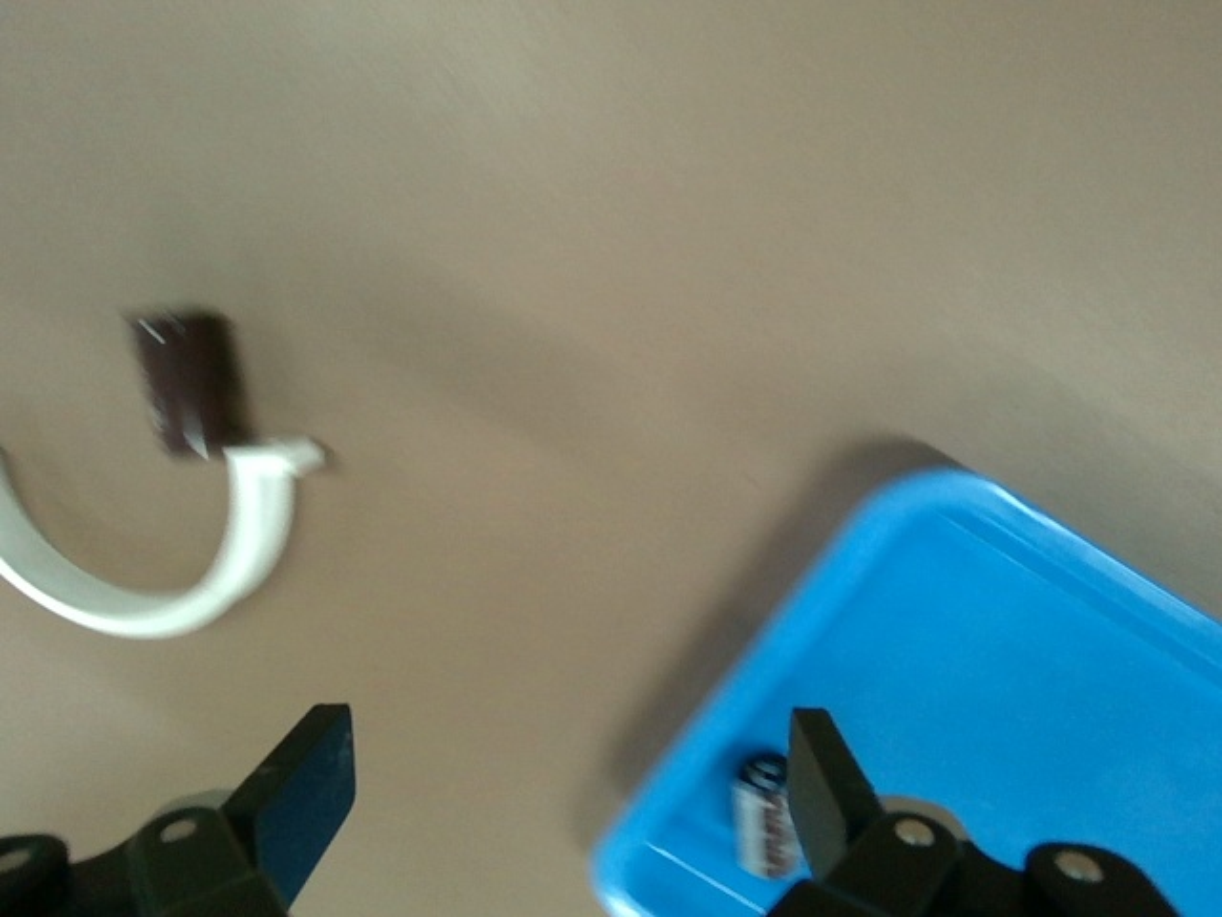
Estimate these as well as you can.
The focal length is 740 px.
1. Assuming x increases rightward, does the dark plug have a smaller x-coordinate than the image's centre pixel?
yes
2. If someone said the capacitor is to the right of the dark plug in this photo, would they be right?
yes
